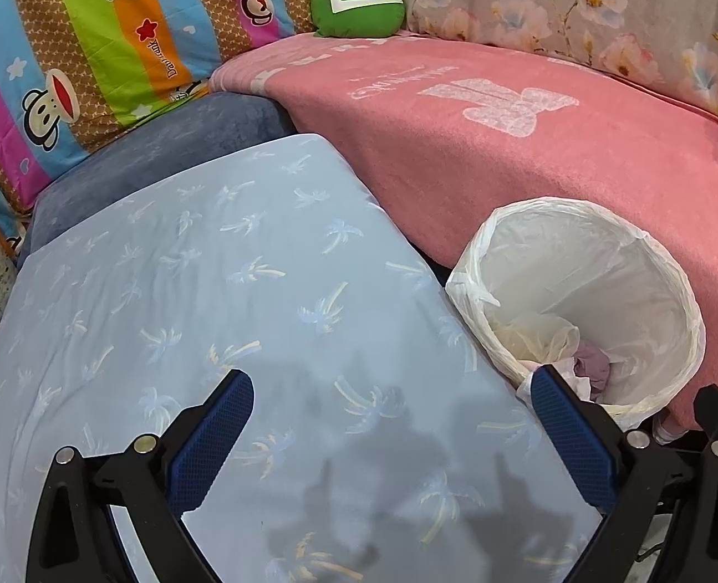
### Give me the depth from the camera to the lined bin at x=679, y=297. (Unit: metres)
That's 0.225 metres.

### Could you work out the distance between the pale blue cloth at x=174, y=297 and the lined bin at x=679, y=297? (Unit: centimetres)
The distance is about 51.0 centimetres.

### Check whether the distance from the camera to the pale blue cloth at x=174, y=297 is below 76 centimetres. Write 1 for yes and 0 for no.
1

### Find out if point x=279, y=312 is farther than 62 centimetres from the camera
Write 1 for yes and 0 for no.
0

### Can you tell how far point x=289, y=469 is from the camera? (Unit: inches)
Close to 7.9 inches.

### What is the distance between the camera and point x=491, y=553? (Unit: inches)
It's 5.8 inches away.

